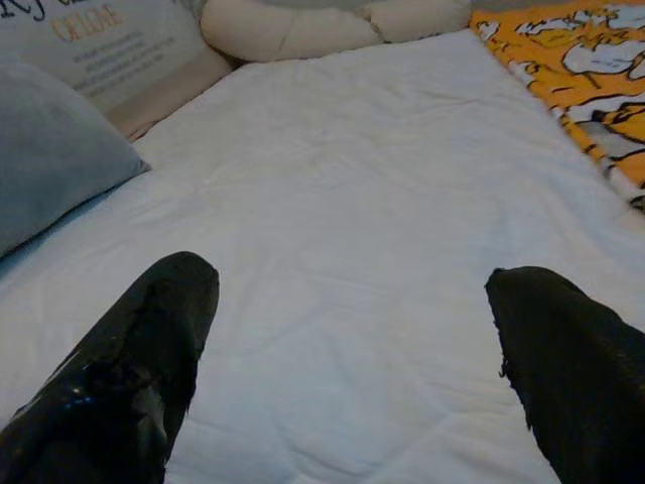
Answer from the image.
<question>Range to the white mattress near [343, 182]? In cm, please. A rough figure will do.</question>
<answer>50 centimeters</answer>
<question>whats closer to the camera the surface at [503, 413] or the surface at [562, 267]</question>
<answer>The surface at [503, 413]</answer>
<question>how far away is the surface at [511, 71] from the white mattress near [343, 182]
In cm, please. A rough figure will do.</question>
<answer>43 centimeters</answer>
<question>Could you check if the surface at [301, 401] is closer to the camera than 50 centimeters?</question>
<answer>Yes</answer>
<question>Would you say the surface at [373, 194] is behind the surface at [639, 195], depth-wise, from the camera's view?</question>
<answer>Yes</answer>
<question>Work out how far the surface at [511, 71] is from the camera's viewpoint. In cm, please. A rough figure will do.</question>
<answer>71 centimeters</answer>
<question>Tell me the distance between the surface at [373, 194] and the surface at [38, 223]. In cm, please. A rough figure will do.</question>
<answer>42 centimeters</answer>
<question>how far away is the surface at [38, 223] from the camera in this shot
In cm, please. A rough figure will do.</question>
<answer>51 centimeters</answer>
